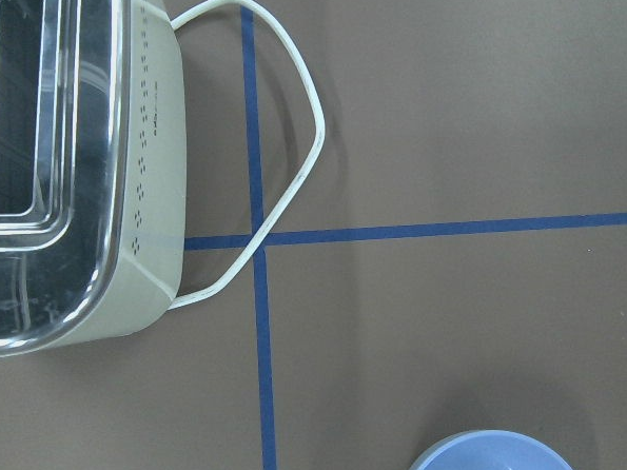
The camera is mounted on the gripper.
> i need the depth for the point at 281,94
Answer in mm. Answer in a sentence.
Relative to the camera, the point at 281,94 sits at a depth of 405mm.
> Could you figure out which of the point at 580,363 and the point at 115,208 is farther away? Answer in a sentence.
Of the pair the point at 580,363 and the point at 115,208, the one farther out is the point at 580,363.
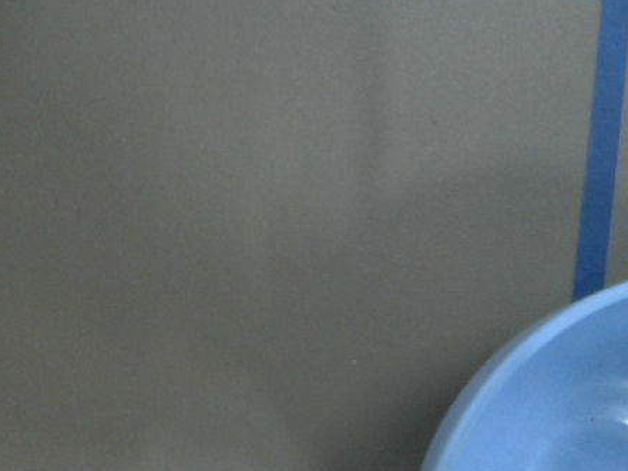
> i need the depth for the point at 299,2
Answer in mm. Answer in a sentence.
Relative to the camera, the point at 299,2 sits at a depth of 175mm.
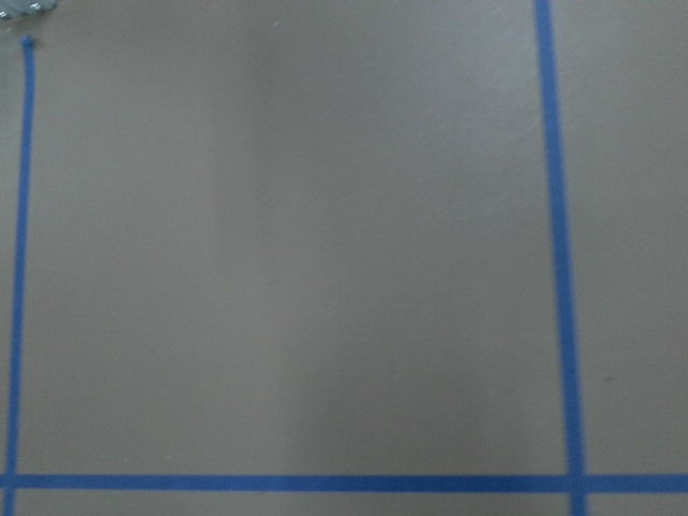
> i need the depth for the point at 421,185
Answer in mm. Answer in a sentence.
Relative to the camera, the point at 421,185 sits at a depth of 336mm.
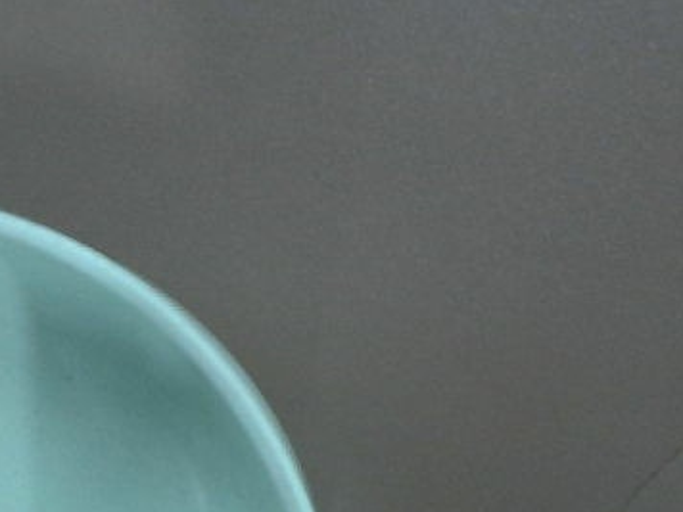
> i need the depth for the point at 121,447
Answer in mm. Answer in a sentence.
Relative to the camera, the point at 121,447 sits at a depth of 175mm.
